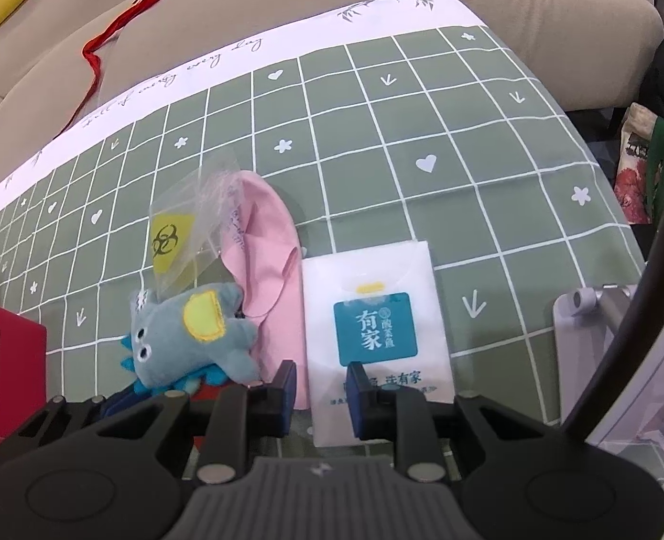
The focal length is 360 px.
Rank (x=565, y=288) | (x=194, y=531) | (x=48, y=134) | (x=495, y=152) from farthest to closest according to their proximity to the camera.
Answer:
(x=48, y=134)
(x=495, y=152)
(x=565, y=288)
(x=194, y=531)

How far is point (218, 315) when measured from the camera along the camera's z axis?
170 mm

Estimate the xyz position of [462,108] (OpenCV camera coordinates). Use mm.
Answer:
(96, -119, 231)

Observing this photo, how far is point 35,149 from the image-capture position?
0.41 metres

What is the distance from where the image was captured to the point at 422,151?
0.732 ft

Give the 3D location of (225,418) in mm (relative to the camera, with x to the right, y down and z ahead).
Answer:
(-26, 36, 79)

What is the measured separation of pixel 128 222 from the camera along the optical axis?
259 millimetres

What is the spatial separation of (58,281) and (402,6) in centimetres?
44.3

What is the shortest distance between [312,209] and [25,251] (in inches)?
13.29

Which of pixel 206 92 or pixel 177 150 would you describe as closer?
pixel 177 150

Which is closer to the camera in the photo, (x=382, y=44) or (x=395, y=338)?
(x=395, y=338)

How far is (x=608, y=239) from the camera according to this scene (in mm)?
172

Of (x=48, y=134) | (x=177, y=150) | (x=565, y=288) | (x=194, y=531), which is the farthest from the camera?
(x=48, y=134)

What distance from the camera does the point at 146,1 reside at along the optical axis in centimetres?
46.1

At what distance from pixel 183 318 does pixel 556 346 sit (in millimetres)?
192

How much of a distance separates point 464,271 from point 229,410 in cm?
14.6

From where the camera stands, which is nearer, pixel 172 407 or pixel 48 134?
pixel 172 407

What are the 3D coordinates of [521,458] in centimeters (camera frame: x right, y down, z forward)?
(4.0, 3.9, 6.0)

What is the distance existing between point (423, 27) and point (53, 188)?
0.44m

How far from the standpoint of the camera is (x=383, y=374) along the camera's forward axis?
0.541 ft

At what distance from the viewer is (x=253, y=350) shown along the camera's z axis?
0.603 ft

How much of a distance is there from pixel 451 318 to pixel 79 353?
0.26m

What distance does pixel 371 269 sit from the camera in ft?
0.61
